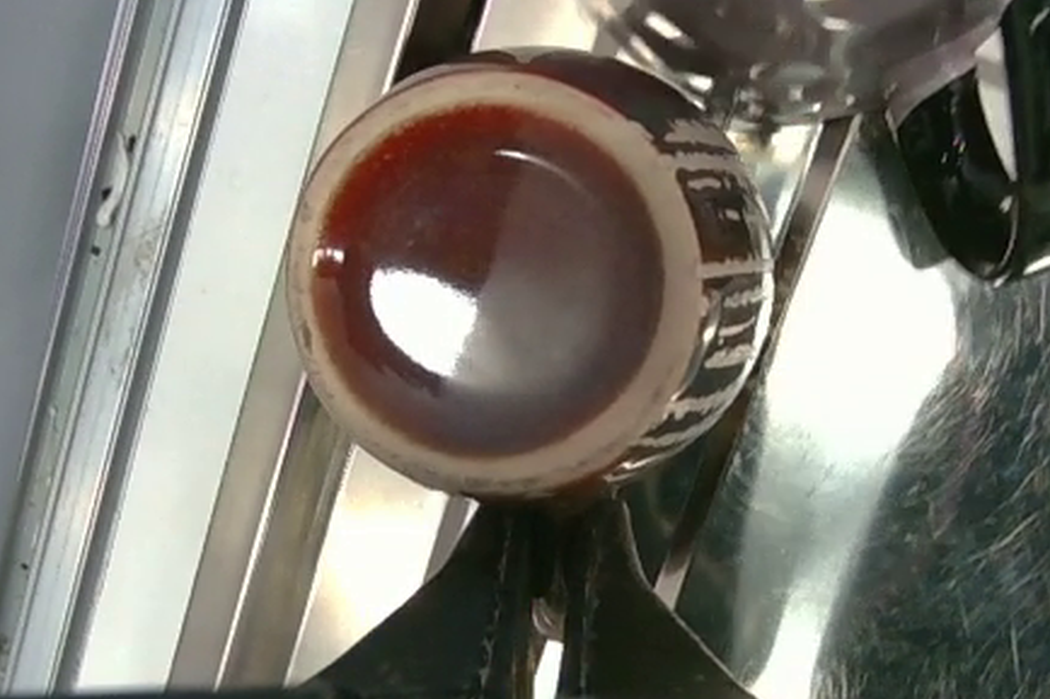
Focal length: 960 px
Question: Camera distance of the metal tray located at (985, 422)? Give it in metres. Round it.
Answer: 0.18 m

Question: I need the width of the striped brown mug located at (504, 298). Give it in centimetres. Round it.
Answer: 5 cm

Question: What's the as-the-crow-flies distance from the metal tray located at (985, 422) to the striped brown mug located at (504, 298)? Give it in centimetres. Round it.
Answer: 12 cm

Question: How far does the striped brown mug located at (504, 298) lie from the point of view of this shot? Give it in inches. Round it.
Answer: 4 in

